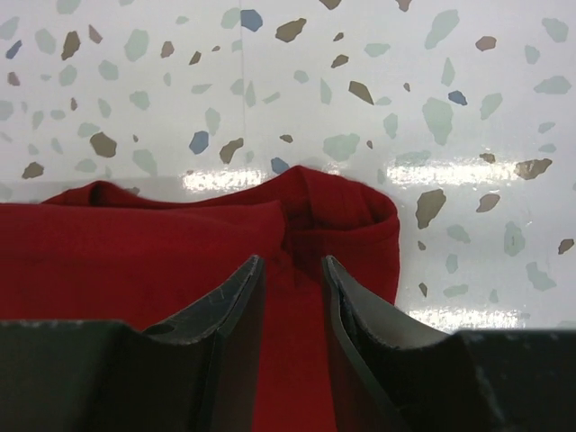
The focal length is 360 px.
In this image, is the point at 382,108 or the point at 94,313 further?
the point at 94,313

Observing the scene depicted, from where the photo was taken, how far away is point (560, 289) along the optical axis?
0.657 ft

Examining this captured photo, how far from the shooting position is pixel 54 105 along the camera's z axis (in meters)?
0.245

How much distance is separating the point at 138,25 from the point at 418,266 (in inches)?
9.27

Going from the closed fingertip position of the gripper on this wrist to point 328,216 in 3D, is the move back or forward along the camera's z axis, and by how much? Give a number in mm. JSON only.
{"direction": "forward", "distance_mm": 57}

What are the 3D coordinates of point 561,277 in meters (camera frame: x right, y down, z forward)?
(0.152, 0.032, 0.199)

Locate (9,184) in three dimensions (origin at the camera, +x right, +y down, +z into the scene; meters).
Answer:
(-0.212, -0.027, 0.259)

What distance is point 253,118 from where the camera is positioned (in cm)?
22.1

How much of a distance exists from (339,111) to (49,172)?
0.210 metres

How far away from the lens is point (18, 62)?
9.72 inches

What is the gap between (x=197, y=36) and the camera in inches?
8.74

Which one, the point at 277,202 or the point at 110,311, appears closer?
the point at 277,202

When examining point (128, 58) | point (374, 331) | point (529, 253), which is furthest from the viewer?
point (128, 58)

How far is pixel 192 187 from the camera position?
233mm

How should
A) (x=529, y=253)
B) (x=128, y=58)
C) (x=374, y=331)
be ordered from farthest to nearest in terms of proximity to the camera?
(x=128, y=58)
(x=529, y=253)
(x=374, y=331)

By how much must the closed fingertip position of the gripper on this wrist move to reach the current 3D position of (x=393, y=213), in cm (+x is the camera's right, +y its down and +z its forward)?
(5.6, -2.2, 4.9)

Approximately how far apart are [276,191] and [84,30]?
17.2cm

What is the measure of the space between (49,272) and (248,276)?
0.190m

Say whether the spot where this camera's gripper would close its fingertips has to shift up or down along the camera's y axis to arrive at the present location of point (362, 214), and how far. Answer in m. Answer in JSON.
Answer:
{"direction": "up", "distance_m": 0.022}

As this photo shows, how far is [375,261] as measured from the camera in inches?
8.03

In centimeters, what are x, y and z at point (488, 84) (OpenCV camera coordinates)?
(10.8, -7.7, 19.6)

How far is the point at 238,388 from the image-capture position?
0.280 feet

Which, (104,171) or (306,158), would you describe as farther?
(104,171)

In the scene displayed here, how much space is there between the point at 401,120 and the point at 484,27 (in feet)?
0.214

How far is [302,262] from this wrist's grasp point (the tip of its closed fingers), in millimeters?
65

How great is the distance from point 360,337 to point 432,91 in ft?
0.582

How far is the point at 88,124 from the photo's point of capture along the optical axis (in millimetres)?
242
